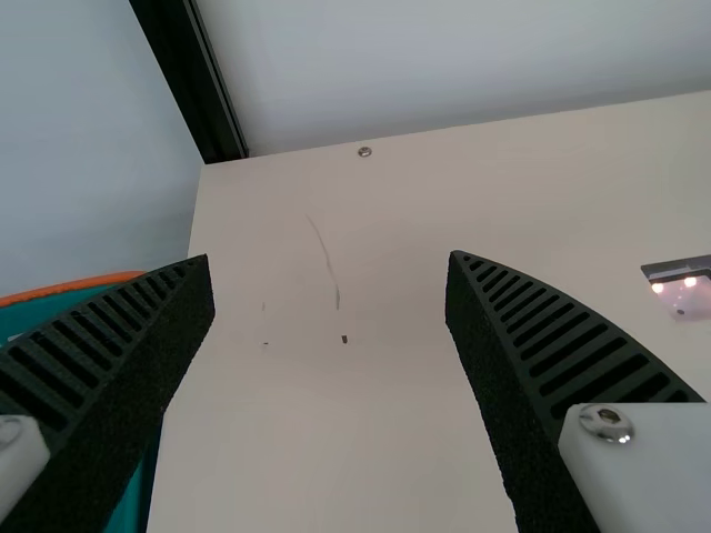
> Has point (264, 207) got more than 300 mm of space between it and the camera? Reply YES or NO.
YES
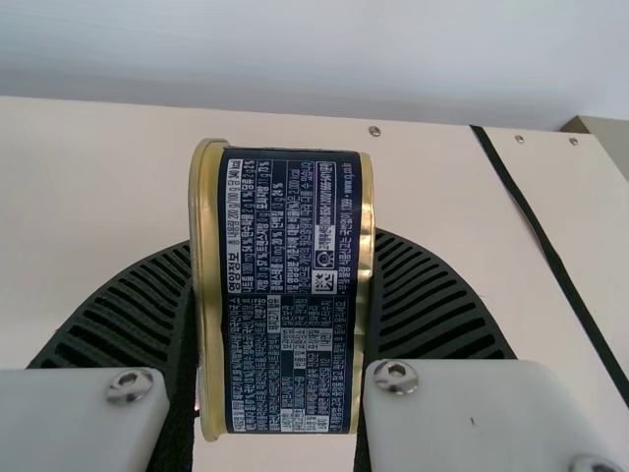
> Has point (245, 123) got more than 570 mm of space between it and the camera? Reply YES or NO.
NO
